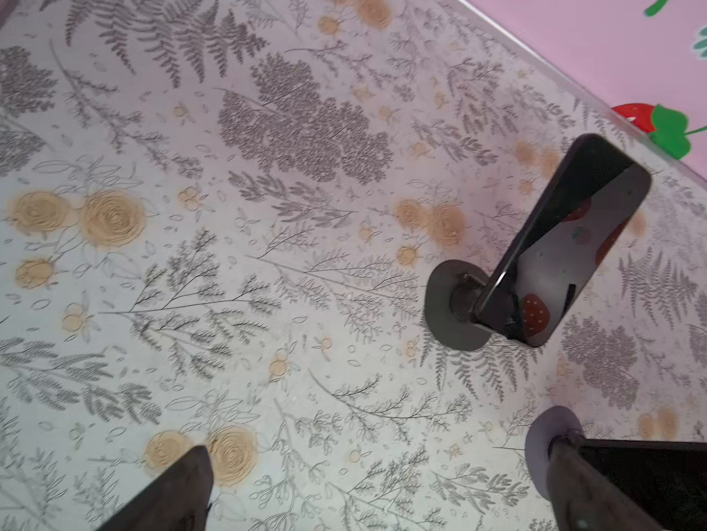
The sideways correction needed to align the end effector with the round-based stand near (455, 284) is 0.069 m to the right.
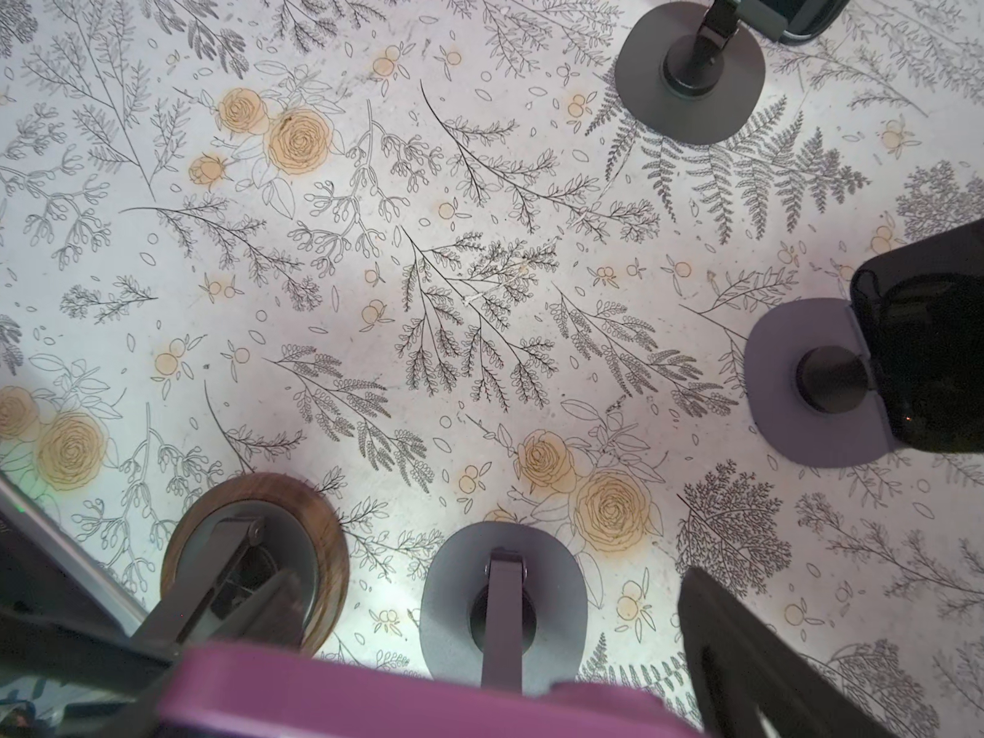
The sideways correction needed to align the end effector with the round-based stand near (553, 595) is 0.031 m to the right.
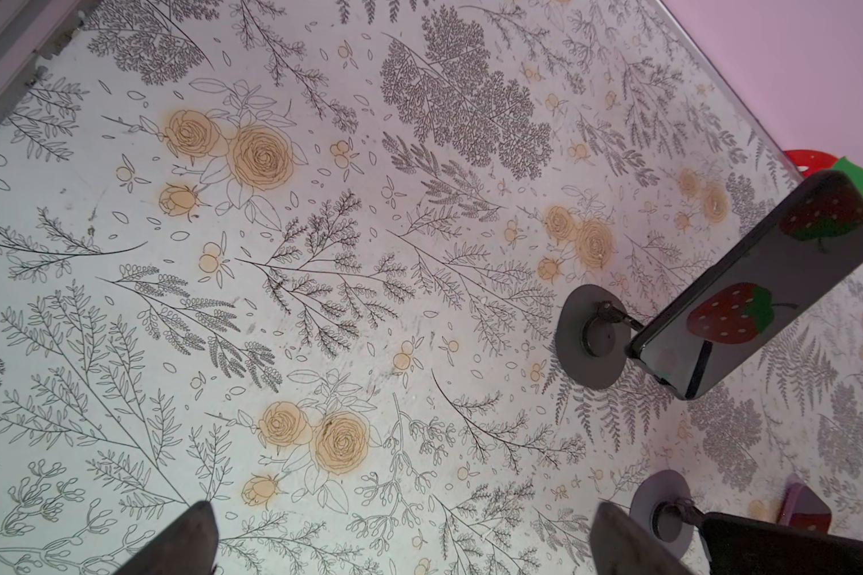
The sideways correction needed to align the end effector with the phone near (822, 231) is 0.245 m to the right.
